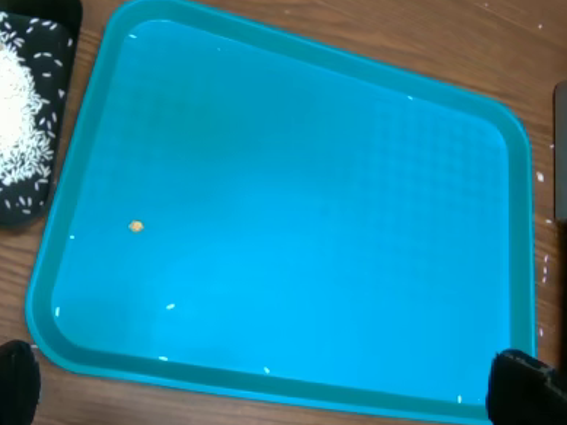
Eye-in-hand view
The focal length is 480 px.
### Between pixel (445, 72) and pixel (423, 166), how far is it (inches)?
4.5 in

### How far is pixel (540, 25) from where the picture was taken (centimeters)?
54.8 cm

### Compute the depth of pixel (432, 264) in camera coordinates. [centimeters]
42.3 cm

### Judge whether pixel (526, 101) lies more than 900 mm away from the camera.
No

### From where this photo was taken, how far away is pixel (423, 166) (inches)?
17.5 in

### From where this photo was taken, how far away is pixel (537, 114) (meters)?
0.513 m

